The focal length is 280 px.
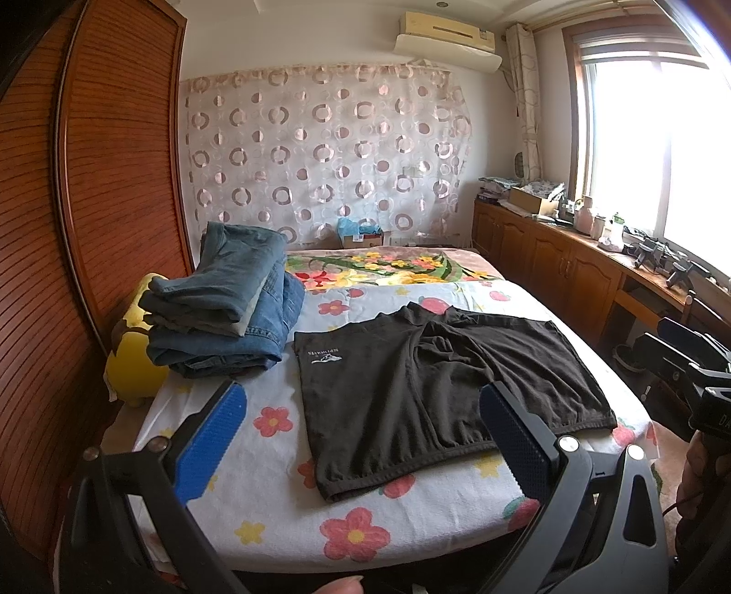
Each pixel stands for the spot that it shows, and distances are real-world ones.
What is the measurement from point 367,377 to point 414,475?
0.462 feet

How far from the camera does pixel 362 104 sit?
1673mm

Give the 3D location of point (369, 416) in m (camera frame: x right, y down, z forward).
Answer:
(0.007, 0.119, 0.280)

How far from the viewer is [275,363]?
351 mm

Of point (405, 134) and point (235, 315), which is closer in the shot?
point (235, 315)

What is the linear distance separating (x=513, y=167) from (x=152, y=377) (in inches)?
108.09

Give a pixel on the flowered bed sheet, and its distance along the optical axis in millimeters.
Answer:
(274,457), 235 millimeters

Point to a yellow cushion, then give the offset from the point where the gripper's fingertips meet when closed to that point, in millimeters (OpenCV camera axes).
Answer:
(132,356), offset (-492, 77, 312)

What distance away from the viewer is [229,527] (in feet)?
0.522

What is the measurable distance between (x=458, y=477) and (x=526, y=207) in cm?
190.8

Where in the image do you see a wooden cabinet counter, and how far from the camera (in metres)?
(571, 256), 1.219 metres

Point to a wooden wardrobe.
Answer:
(91, 205)

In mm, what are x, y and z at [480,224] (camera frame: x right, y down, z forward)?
(982, -662, 2126)

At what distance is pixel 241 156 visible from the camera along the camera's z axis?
67.97 inches

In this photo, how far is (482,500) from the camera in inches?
7.39

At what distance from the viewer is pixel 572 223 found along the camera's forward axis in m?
1.436

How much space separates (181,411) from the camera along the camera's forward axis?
0.268 metres

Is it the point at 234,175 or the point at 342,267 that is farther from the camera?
the point at 234,175

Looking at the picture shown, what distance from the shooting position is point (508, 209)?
1.743 meters

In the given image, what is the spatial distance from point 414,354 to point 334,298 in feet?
0.699

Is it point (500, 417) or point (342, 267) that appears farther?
point (342, 267)
